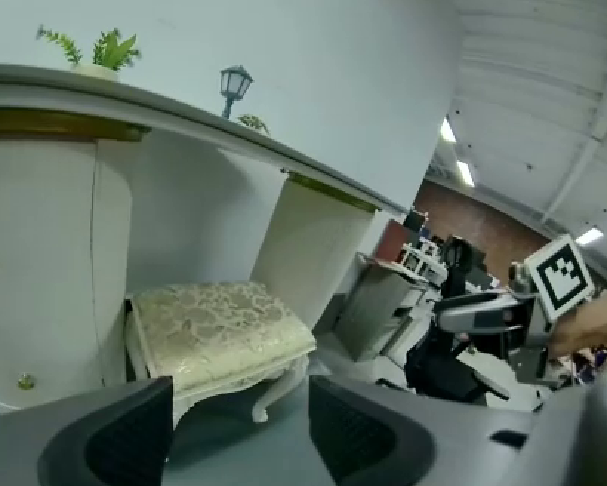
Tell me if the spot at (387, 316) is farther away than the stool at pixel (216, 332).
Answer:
yes
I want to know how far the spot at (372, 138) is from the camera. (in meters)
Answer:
1.229 meters
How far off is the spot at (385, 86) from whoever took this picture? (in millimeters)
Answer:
1126 millimeters
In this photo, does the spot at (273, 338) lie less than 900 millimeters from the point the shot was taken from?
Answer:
yes
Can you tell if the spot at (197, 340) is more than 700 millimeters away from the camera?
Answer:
no
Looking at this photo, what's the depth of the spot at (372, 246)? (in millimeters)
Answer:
1772 millimeters
